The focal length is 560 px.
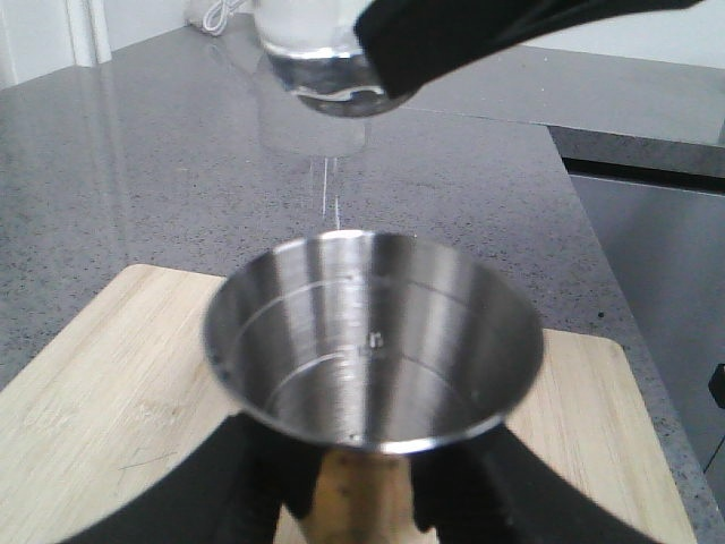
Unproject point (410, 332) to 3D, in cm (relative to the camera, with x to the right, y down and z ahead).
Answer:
(0.9, 1.5, 10.1)

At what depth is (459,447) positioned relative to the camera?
76 millimetres

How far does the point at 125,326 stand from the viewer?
0.912 feet

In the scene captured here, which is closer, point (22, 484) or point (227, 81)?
point (22, 484)

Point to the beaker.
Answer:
(322, 67)

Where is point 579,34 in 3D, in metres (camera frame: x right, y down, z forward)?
(0.446, -0.443, 1.163)

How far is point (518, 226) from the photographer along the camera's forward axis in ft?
1.484

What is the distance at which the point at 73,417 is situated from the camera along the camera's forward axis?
228 mm

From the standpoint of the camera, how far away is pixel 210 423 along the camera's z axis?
0.760 feet

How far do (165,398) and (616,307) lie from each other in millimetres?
275

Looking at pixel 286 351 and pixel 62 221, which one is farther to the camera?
pixel 62 221

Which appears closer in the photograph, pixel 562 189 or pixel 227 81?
pixel 562 189

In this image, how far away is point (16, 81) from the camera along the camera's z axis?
2.163 ft

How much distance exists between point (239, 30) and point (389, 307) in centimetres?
108.5

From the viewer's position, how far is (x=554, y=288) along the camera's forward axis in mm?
374

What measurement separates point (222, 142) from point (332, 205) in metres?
0.170

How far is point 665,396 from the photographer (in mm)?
292

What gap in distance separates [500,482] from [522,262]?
1.115 ft
